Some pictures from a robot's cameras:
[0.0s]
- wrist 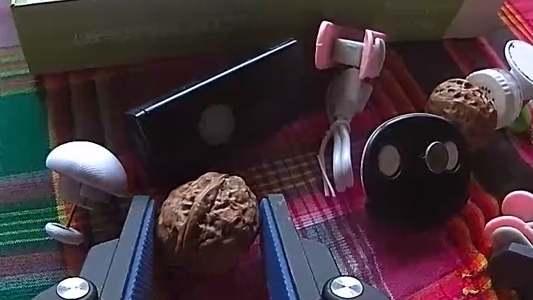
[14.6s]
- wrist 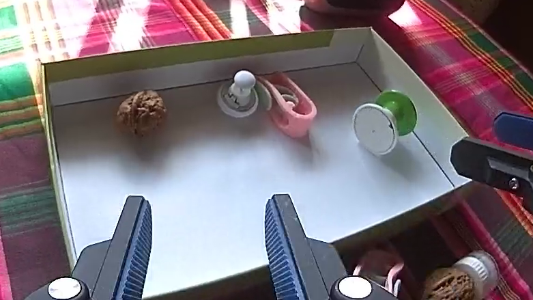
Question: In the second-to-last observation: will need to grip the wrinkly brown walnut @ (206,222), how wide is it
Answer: 29 millimetres.

